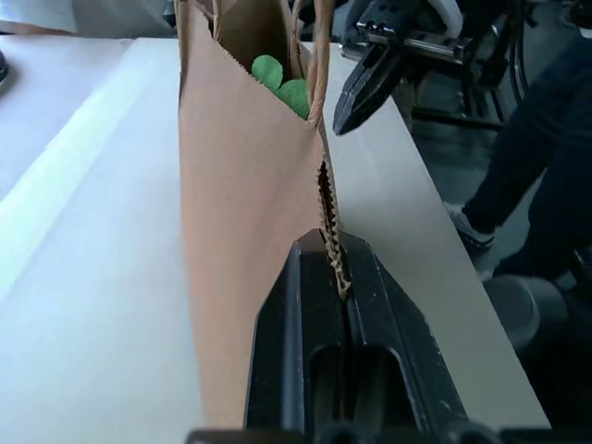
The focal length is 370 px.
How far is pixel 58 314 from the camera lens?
0.223 m

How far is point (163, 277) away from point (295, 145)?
7.31 inches

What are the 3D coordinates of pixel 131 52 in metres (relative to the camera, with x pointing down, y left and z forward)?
(-0.256, 0.244, 0.536)

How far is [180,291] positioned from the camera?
0.239 m

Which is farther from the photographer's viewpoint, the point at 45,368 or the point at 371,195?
the point at 371,195

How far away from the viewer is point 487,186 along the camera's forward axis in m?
1.133

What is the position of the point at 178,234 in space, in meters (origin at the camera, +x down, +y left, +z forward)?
(0.008, 0.089, 0.275)

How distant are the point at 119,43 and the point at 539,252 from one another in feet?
3.233

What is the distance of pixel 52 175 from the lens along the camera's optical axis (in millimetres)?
322

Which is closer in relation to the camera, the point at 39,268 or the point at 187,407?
the point at 187,407

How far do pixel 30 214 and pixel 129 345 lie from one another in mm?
157

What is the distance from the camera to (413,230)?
28.3cm

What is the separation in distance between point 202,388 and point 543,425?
0.179 meters

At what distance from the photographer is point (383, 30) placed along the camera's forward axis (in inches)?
8.95

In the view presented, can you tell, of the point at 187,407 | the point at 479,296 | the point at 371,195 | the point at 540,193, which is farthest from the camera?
the point at 540,193

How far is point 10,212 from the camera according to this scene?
0.285 m

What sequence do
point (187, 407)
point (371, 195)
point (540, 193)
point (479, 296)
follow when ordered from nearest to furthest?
point (187, 407) < point (479, 296) < point (371, 195) < point (540, 193)

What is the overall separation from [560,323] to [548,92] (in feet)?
2.285

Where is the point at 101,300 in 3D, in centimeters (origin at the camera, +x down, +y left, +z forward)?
(4.9, 12.5, 23.3)

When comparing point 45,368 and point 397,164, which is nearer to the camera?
point 45,368

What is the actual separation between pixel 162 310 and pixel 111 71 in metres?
0.398

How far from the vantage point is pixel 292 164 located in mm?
93

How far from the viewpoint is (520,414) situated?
191 mm
